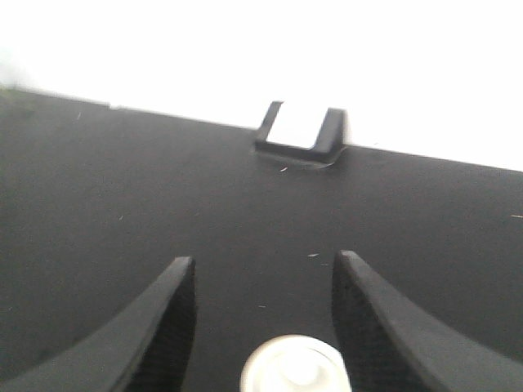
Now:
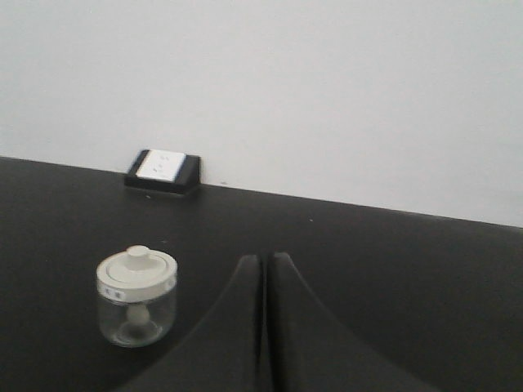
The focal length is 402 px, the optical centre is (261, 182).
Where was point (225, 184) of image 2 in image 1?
[377, 144]
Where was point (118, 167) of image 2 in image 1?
[247, 121]
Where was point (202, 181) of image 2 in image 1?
[345, 142]
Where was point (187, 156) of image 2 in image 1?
[329, 112]
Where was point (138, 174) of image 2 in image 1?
[270, 138]
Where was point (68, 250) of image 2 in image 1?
[201, 264]
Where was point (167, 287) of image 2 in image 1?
out of view
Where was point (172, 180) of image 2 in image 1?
[310, 146]
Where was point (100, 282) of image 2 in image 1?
out of view
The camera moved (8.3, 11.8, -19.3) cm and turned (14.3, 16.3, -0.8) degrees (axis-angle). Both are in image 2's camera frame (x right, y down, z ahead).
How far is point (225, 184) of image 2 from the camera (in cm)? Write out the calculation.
In image 1: (377, 144)
Lens distortion: small
Corrected for the turn = (377, 144) rotated by (-14.3, -16.3, 0.8) degrees = (259, 246)
Parallax in y = 246 - 184 = 62 px
Pixels from centre = 246 - 182 = 64 px
Depth = (focal length * move down - pixels from centre * move ahead) / parallax = (402 * 11.8 - 64 * (-19.3)) / 62 = (4743.6 - (-1235.2)) / 62 = 5978.8 / 62 = 96.4 cm
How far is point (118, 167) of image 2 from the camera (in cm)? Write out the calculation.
In image 1: (247, 121)
Lens distortion: small
Corrected for the turn = (247, 121) rotated by (-14.3, -16.3, 0.8) degrees = (128, 221)
Parallax in y = 221 - 167 = 54 px
Pixels from centre = 221 - 182 = 39 px
Depth = (focal length * move down - pixels from centre * move ahead) / parallax = (402 * 11.8 - 39 * (-19.3)) / 54 = (4743.6 - (-752.7)) / 54 = 5496.3 / 54 = 101.8 cm
